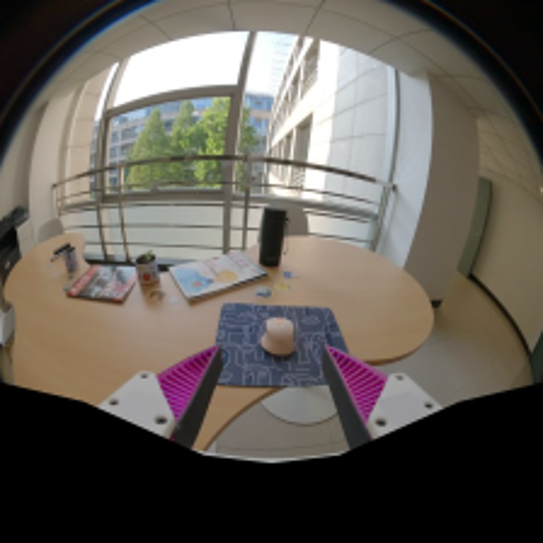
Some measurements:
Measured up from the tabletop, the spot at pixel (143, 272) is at 5.7 cm.
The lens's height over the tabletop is 36.8 cm.
